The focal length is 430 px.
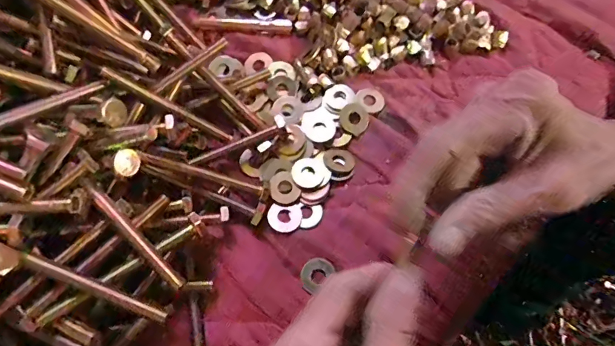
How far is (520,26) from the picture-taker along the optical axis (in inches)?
14.94

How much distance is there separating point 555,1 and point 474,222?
0.314 meters

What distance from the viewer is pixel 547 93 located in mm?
200

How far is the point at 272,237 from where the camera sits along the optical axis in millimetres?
312

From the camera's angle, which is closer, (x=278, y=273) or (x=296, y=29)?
(x=278, y=273)

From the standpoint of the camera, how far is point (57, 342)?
0.246 meters

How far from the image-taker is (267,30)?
0.372m

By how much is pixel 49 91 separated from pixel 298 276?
0.205m

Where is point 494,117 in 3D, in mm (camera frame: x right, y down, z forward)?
(87, -26, 200)

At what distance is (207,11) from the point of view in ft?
1.266

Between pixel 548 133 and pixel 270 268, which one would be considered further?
pixel 270 268

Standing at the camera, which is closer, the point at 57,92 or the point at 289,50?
the point at 57,92

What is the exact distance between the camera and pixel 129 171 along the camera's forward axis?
0.854ft

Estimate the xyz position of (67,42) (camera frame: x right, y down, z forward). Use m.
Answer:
(-0.161, -0.088, 0.288)

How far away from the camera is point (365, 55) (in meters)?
0.360

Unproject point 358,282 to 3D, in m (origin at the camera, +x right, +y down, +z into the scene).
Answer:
(0.026, 0.056, 0.221)

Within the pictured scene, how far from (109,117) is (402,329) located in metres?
0.205

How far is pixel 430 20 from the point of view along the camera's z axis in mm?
367

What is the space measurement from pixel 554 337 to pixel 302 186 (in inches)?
22.48

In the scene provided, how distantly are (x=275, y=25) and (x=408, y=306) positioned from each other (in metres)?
0.261

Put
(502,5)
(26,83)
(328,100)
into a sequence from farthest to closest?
(502,5) → (328,100) → (26,83)

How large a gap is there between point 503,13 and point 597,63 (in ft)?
0.308

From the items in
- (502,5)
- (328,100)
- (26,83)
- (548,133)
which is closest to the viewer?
(548,133)
